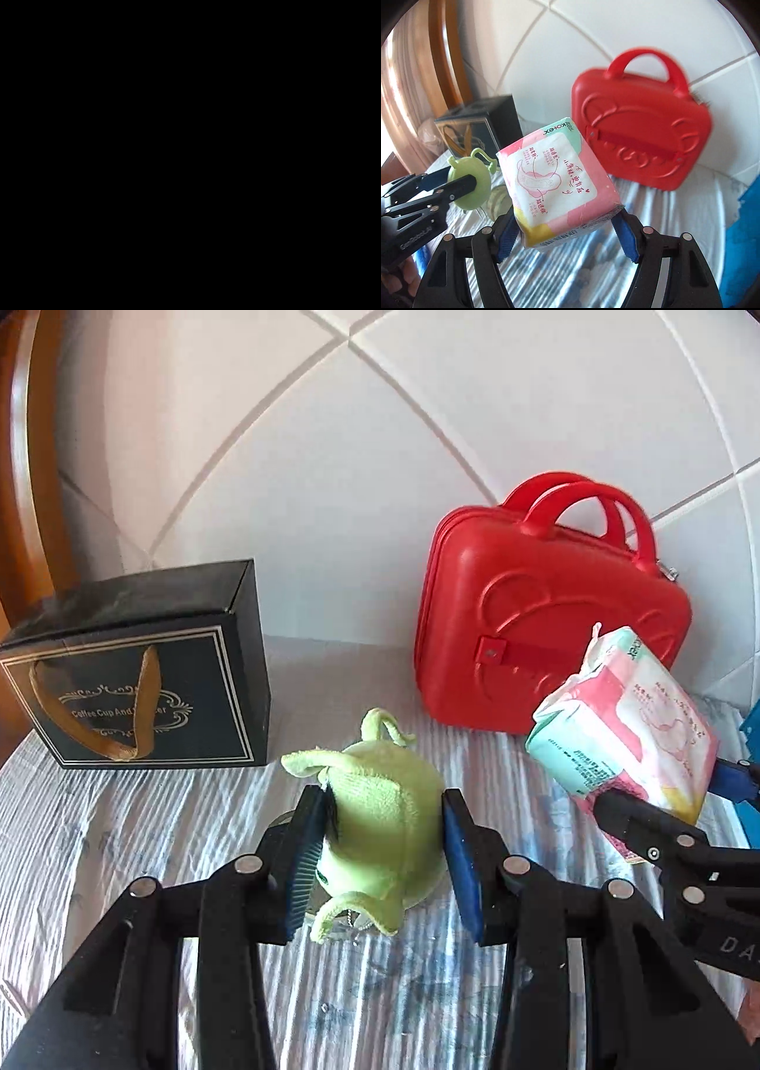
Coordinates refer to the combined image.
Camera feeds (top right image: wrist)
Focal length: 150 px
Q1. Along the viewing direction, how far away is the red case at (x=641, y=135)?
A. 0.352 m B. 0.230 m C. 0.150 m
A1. B. 0.230 m

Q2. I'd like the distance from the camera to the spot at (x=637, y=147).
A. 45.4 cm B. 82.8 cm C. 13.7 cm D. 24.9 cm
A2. D. 24.9 cm

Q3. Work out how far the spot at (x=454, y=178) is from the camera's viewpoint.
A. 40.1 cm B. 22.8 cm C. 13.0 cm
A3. C. 13.0 cm

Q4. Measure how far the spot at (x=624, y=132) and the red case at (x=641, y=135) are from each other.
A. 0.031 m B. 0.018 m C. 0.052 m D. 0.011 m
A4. A. 0.031 m

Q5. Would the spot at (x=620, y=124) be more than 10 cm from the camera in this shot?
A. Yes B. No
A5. A. Yes

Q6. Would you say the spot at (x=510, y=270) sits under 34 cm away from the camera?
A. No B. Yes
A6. B. Yes

